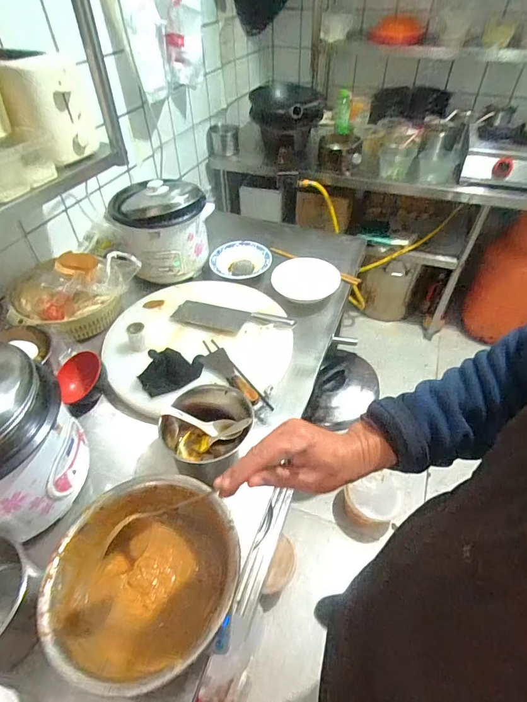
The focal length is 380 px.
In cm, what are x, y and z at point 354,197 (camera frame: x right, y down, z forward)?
(43.3, -72.9, 182.1)

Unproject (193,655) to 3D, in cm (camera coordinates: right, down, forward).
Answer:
(-7.2, 31.6, 39.7)

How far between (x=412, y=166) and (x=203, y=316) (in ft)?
3.841

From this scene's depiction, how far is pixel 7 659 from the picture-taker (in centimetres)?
49.5

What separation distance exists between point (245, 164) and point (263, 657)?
67.92 inches

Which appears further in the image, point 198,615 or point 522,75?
point 522,75

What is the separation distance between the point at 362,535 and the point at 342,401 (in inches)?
19.81

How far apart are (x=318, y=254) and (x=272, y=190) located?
729 mm

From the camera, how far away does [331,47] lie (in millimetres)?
1634

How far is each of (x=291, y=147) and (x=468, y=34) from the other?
79.6 cm

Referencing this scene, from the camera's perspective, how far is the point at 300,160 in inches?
64.12

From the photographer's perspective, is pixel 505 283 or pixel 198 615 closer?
pixel 198 615

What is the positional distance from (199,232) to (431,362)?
1387 millimetres

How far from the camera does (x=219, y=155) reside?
1.571 m

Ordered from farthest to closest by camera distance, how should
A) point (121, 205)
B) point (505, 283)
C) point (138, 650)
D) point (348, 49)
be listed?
point (505, 283)
point (348, 49)
point (121, 205)
point (138, 650)

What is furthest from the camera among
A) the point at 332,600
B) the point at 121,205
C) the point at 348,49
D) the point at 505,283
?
the point at 505,283

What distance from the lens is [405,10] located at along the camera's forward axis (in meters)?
1.949

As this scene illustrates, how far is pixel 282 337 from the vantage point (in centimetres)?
87.9

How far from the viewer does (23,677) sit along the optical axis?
1.622 feet

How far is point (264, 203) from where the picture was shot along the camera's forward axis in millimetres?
1848

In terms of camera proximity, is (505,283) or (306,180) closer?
(306,180)

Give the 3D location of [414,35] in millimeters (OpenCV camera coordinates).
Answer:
(611, -1278, 1553)

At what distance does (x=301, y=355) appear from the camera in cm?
88.1
